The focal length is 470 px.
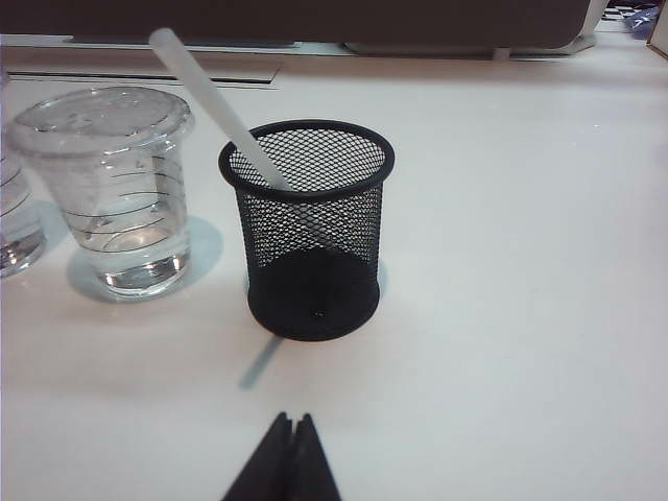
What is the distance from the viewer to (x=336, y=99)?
0.58m

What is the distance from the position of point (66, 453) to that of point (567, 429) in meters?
0.23

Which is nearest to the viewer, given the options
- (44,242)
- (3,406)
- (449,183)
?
(3,406)

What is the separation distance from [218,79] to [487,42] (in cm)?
38.4

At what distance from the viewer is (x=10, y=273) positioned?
0.32 metres

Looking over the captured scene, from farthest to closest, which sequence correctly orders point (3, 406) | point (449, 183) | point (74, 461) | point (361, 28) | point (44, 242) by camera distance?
1. point (361, 28)
2. point (449, 183)
3. point (44, 242)
4. point (3, 406)
5. point (74, 461)

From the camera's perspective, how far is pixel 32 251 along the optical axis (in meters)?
0.33

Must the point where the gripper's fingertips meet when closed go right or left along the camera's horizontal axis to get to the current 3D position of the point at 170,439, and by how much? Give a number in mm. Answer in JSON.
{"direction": "left", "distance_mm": 70}

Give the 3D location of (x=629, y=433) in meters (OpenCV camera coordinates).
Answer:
(0.138, 0.088, 0.227)

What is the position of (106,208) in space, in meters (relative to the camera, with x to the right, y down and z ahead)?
(-0.124, -0.022, 0.254)

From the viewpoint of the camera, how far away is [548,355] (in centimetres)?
26.5

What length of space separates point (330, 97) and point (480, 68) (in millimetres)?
242

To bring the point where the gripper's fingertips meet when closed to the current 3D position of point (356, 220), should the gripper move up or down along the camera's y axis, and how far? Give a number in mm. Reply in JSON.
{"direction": "up", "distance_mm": 51}

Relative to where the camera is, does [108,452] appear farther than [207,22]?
No

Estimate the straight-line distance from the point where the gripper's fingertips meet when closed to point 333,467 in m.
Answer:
0.13

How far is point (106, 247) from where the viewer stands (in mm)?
273

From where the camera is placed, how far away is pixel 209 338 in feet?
0.90

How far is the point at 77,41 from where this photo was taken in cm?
76.5

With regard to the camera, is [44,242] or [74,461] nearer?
[74,461]

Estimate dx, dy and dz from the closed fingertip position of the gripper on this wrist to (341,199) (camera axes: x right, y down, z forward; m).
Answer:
(0.010, -0.060, 0.126)

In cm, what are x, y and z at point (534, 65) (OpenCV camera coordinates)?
(28.4, -26.8, 69.4)

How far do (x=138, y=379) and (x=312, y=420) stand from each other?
3.77 inches

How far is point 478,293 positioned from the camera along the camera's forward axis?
30.4 cm

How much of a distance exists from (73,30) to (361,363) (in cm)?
74.7

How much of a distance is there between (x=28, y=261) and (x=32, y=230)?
2.1 centimetres

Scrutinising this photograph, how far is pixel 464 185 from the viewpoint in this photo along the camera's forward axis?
41.5 cm
